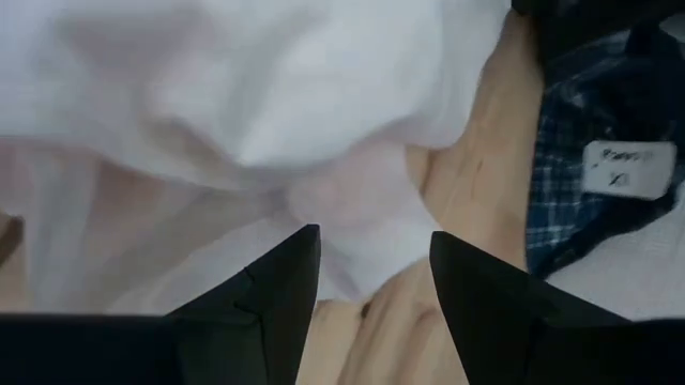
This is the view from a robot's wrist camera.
What's the approach-axis offset to the white garment near x=214, y=96 from the fingertips? Answer: 3.2 cm
The white garment near x=214, y=96 is on the left or the right of the end effector? Answer: left
In the gripper's own coordinates, how far up or down is the white garment near x=214, y=96 from its approach axis? Answer: up: 4.5 cm
